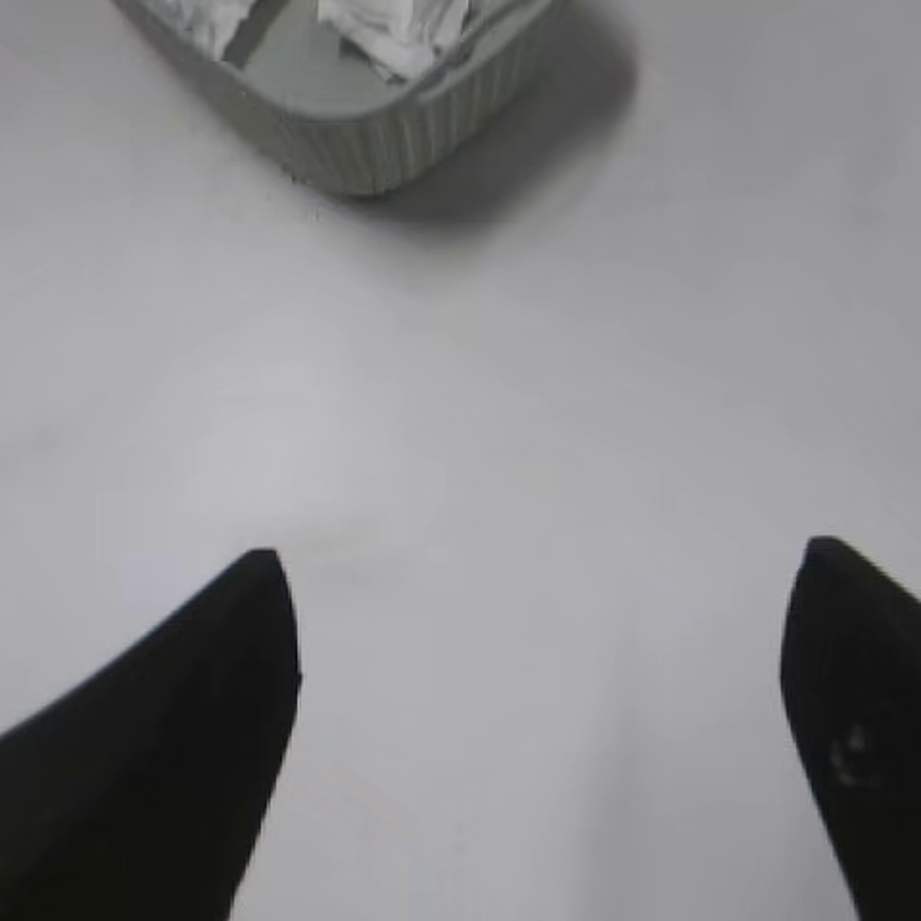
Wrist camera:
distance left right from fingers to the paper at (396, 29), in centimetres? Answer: left: 5.5 centimeters
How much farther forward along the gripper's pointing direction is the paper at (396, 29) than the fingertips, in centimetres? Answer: about 31.8 centimeters
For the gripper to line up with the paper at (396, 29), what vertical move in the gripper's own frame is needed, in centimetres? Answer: up: 6.1 centimeters
